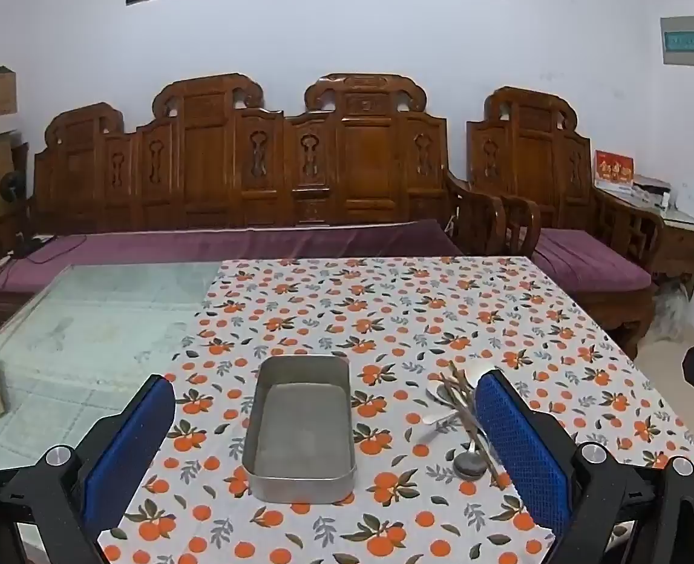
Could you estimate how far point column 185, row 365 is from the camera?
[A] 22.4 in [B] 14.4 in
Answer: [A] 22.4 in
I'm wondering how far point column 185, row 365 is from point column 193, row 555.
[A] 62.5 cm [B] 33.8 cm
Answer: [B] 33.8 cm
